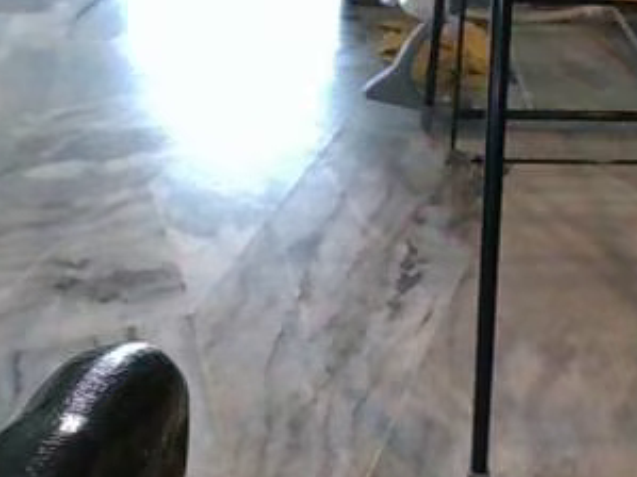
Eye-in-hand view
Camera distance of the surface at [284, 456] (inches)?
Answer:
36.5 inches.
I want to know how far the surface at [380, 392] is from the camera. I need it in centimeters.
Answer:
99.3 centimeters.
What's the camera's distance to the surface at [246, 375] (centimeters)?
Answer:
102.2 centimeters.
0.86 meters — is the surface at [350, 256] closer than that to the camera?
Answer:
No.
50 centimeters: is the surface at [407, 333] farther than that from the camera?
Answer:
Yes.
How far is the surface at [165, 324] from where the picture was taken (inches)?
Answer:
43.1 inches.
